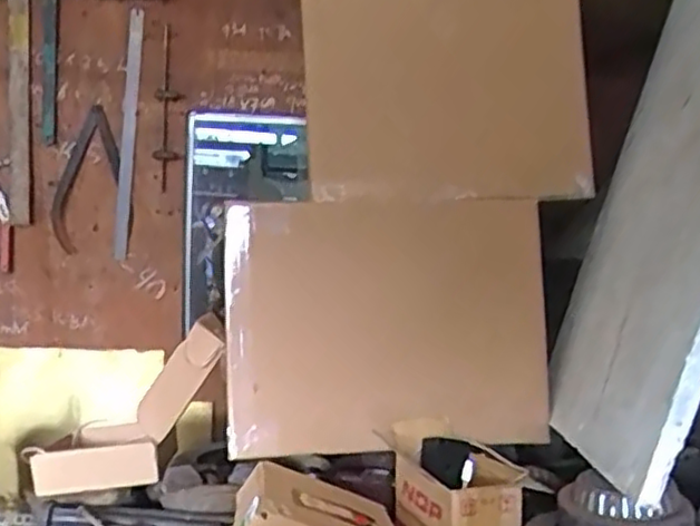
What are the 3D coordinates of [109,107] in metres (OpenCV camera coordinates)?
(-0.554, -0.358, 1.726)

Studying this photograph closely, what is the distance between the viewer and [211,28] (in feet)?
5.653

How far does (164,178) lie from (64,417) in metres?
0.734

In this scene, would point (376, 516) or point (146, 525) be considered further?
point (146, 525)

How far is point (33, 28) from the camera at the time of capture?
1696 millimetres

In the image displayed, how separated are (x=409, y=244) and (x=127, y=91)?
0.761m

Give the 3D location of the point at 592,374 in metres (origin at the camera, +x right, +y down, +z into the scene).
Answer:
(0.355, 0.164, 1.096)

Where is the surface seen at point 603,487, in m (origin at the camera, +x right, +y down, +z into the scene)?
(0.304, 0.269, 0.898)

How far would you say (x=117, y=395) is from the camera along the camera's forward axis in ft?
6.138

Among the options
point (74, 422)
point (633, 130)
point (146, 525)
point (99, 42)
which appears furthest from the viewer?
point (74, 422)

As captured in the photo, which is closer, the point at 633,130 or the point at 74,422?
the point at 633,130

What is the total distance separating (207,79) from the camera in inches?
68.43

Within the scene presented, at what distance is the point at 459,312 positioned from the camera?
1403 millimetres

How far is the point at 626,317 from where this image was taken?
114.6 cm

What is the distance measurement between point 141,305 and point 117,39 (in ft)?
2.040

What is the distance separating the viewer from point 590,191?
4.128ft

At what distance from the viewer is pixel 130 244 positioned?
178.0 cm

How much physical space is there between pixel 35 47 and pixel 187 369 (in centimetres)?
92.1

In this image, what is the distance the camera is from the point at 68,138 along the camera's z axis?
5.698 feet

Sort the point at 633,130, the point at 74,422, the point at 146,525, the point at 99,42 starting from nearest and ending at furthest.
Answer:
the point at 633,130 → the point at 146,525 → the point at 99,42 → the point at 74,422

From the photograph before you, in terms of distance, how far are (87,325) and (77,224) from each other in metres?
0.246

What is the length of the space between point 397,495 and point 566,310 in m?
0.498

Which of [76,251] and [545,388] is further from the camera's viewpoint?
[76,251]
